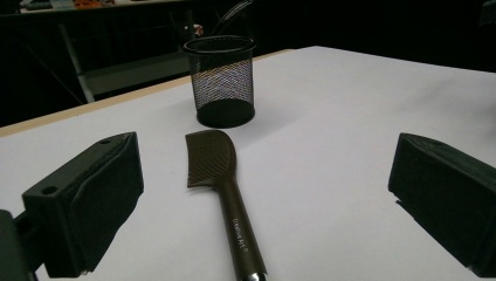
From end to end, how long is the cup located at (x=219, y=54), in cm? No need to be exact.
12 cm.
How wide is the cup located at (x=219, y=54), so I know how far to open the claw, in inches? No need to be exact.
3 in.
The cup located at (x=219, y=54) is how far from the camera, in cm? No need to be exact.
28 cm.
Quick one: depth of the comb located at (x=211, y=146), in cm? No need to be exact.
28 cm.
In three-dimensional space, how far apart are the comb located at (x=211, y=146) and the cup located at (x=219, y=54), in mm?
102 mm.
